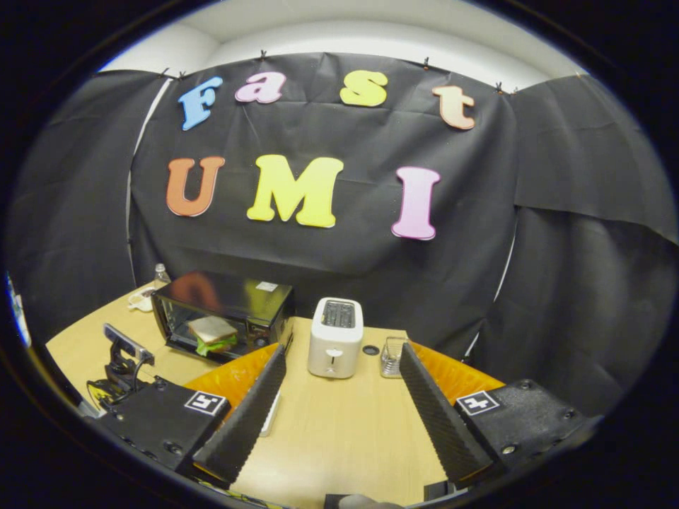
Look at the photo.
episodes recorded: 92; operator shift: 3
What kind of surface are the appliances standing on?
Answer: They are standing on a light wood-coloured tabletop.
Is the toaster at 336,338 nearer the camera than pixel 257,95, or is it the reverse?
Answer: toaster at 336,338
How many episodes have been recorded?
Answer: 92 episodes have been recorded.
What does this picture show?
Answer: It shows a fisheye view of a gripper over a table with kitchen appliances, in front of a black curtain decorated with colourful letters.
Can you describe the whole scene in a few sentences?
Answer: A two-jawed gripper with dark ridged pads and orange backing reaches over a light wooden table. On the table are a white toaster, a black oven-like appliance with a sandwich at its front, and a few small items. Behind them hangs a black cloth with colourful letters spelling "Fast UMI".
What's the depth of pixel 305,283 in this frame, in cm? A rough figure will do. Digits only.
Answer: 80
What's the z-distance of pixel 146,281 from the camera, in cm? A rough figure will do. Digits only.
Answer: 71
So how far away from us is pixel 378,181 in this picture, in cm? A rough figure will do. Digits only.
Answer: 75
